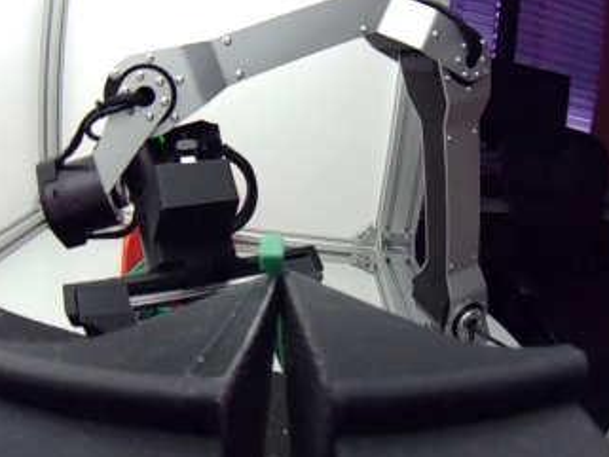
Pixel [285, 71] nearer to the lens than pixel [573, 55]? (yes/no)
yes

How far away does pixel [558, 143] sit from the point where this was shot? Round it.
It's about 1.2 m away.

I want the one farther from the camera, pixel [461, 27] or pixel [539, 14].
Pixel [539, 14] is more distant.

